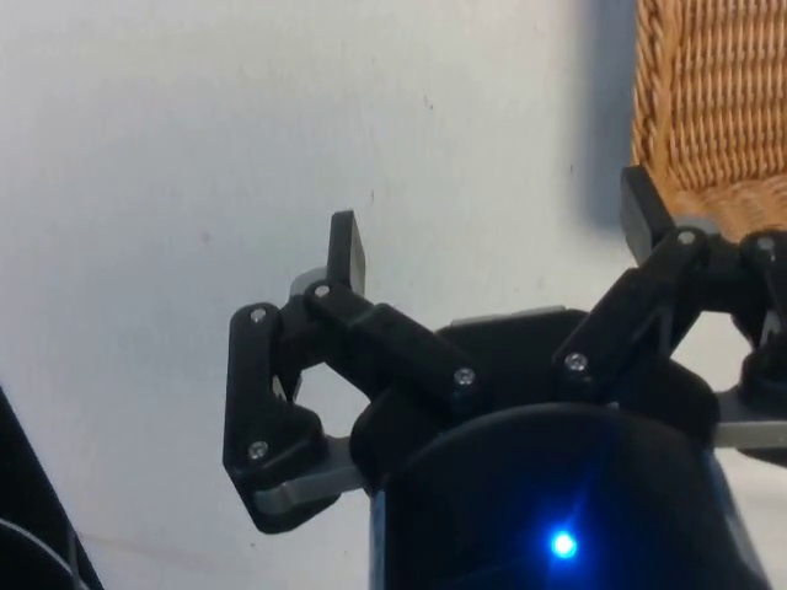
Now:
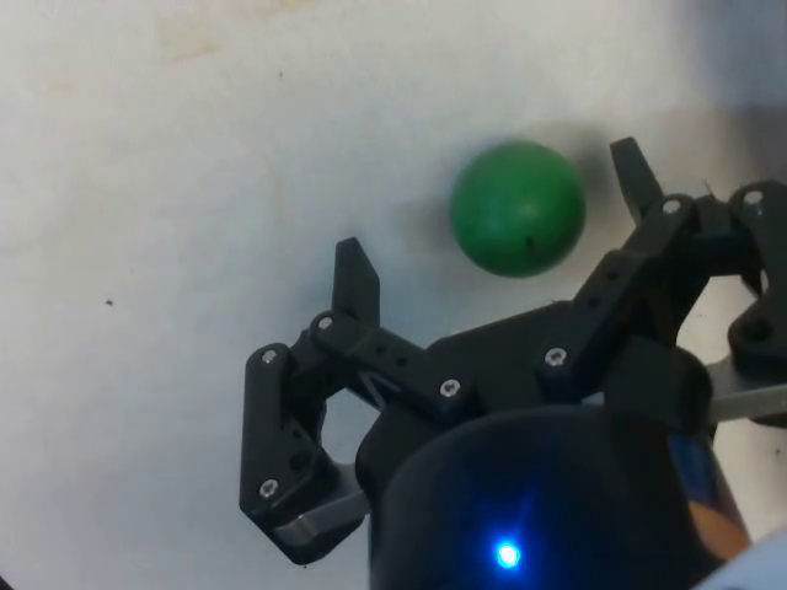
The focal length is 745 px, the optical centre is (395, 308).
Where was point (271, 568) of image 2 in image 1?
[179, 234]
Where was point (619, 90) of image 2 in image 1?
out of view
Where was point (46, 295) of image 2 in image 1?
out of view
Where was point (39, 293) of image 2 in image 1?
out of view
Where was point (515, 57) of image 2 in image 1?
out of view
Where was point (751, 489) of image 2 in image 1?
[550, 199]
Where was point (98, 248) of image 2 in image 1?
out of view
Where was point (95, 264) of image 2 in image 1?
out of view
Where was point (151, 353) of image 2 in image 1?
out of view
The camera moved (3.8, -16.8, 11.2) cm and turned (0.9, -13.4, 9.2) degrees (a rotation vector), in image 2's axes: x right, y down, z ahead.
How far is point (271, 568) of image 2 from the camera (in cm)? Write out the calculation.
Same point in image 1: (179, 234)
Lens distortion: small
With the camera's turn undone = (179, 234) rotated by (-0.9, 13.4, -9.2) degrees = (351, 269)
Disparity in y = 269 − 568 = -299 px
Pixels from centre = 269 − 308 = -39 px
Depth = (focal length × move down − pixels from centre × move ahead) / disparity = (745 × (-16.8) − (-39) × 11.2) / (-299) = (-12516 − (-436.8)) / (-299) = -12079.2 / (-299) = 40.4 cm
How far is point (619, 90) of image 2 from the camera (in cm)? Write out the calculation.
Same point in image 1: out of view, so can't triangulate
Estimated depth ≈ 23.5 cm
